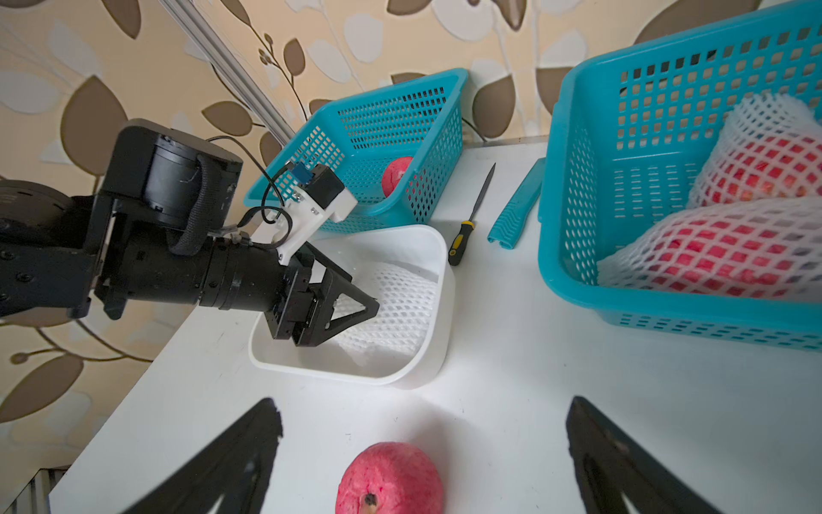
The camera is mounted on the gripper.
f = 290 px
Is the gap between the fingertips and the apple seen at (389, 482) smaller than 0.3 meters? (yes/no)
Yes
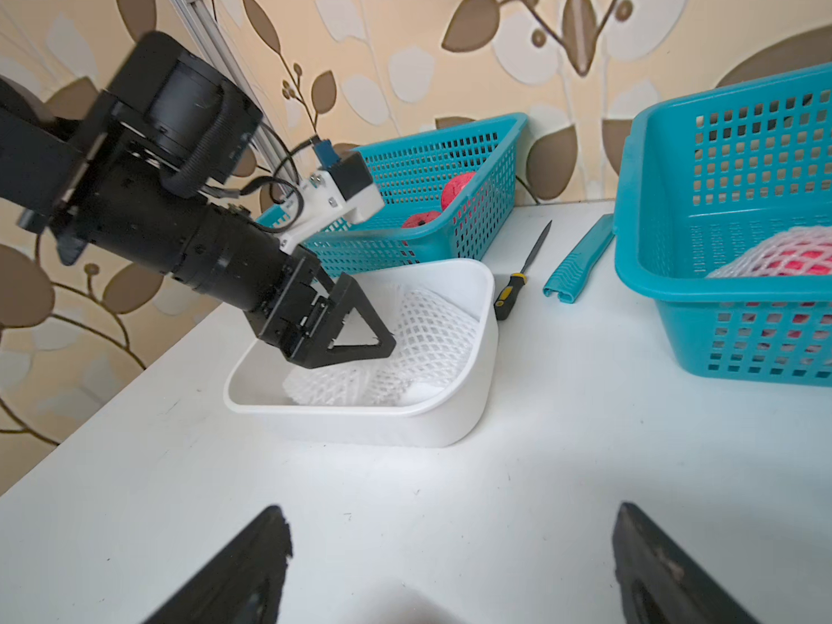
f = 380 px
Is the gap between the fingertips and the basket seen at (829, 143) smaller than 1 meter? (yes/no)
Yes
